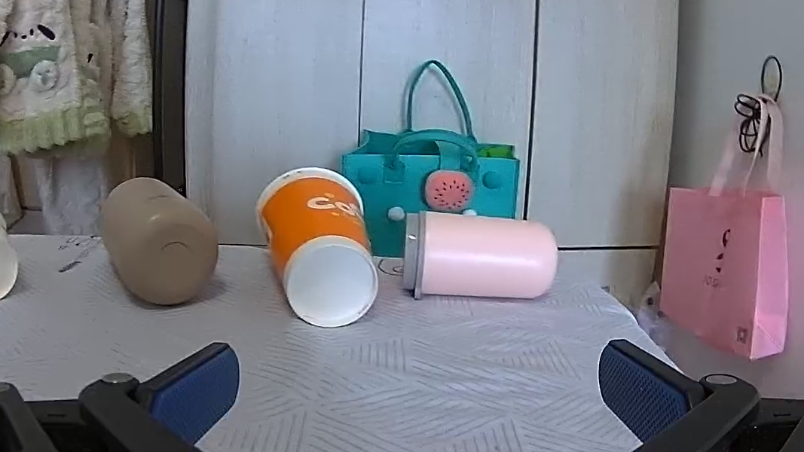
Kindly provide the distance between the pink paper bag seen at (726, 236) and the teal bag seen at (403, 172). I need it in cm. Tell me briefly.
Best guess: 57.7 cm.

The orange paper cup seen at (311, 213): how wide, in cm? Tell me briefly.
Best guess: 6.8 cm.

